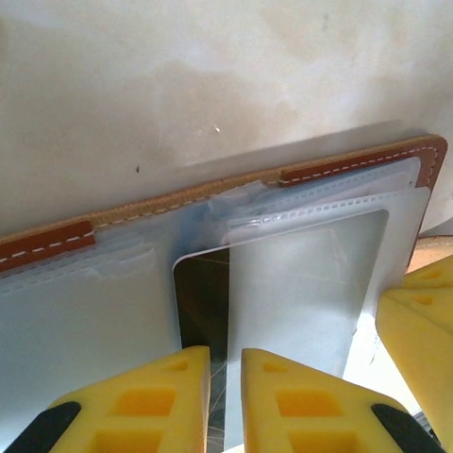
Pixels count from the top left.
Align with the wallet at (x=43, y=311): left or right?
left
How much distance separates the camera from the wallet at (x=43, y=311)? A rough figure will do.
about 75 millimetres
